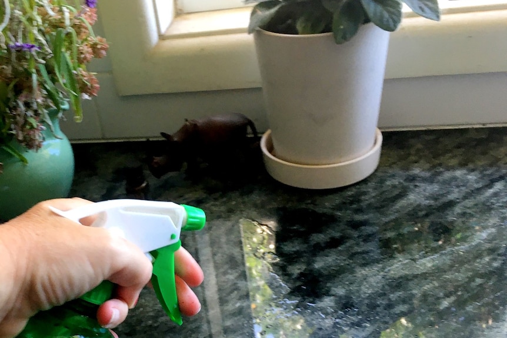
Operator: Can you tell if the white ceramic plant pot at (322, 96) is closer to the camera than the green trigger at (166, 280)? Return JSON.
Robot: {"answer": false}
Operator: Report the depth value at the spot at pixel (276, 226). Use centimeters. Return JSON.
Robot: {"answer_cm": 74.2}
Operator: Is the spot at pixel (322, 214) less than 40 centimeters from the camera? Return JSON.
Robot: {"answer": false}
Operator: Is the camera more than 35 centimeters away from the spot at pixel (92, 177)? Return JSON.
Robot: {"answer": true}
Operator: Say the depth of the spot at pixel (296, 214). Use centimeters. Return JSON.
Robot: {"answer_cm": 76.0}
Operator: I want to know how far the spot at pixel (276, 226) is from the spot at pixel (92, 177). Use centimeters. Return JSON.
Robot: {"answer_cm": 26.4}
